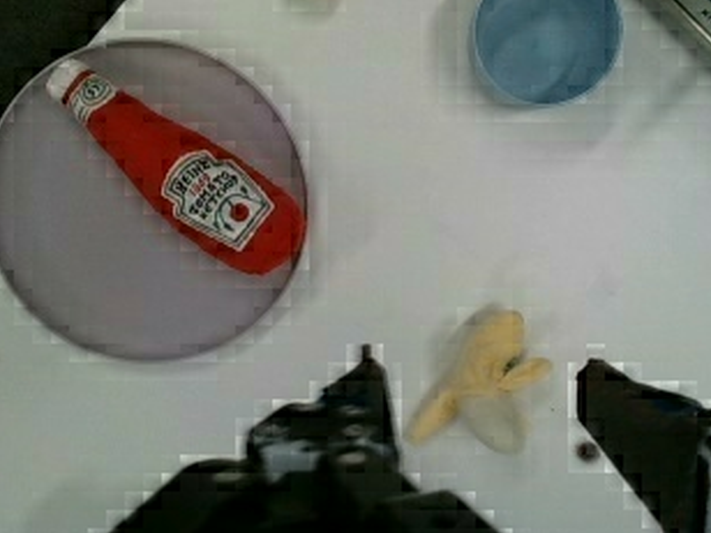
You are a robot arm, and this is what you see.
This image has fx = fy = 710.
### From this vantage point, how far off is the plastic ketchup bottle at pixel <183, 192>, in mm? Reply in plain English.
The estimated depth of the plastic ketchup bottle at pixel <183, 192> from the camera is 515 millimeters.

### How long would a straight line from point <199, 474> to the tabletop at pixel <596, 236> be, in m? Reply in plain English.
The tabletop at pixel <596, 236> lies at a distance from point <199, 474> of about 0.530 meters.

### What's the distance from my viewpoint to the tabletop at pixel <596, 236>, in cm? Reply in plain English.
Looking through the camera, the tabletop at pixel <596, 236> is about 58.4 centimeters away.

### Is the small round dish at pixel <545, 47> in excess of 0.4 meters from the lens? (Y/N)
Y.

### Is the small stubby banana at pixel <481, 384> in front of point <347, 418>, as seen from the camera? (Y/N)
N.

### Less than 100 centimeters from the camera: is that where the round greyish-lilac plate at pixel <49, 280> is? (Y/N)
Y.

